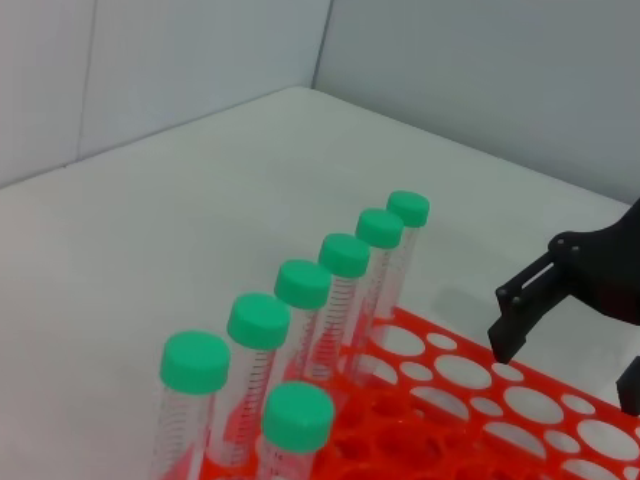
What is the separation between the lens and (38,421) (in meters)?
0.396

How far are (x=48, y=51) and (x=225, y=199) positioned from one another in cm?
16.0

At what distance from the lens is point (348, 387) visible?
0.397 m

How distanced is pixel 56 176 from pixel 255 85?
0.285 m

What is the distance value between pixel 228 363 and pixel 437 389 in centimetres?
16.6

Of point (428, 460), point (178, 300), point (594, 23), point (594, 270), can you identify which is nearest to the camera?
point (428, 460)

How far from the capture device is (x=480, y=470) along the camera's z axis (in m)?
0.360

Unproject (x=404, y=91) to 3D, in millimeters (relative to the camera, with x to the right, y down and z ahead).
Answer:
(90, -159, 936)

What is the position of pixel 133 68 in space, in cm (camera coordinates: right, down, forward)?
(-13.8, -12.8, 65.8)

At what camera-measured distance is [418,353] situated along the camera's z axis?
0.449m

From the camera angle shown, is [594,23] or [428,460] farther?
[594,23]

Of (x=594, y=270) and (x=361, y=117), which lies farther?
(x=361, y=117)

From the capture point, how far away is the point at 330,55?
0.954m

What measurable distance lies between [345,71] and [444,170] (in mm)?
192

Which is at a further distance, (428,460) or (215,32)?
(215,32)

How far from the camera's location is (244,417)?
12.27 inches

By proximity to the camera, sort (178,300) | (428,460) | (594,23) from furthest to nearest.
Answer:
(594,23), (178,300), (428,460)

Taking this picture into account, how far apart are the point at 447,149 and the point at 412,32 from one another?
129 mm

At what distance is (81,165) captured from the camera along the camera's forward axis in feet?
2.092

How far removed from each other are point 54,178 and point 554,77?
505 mm

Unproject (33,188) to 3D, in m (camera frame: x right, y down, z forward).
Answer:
(-0.189, -0.034, 0.590)

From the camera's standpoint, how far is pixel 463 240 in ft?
2.284

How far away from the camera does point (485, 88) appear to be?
35.48 inches
